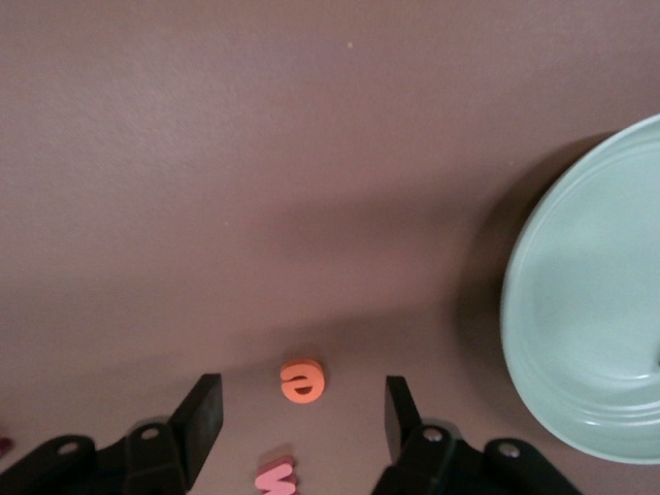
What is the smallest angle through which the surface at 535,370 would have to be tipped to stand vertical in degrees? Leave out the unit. 64
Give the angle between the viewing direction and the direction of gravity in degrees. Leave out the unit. 11
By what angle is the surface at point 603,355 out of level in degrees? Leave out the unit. 2
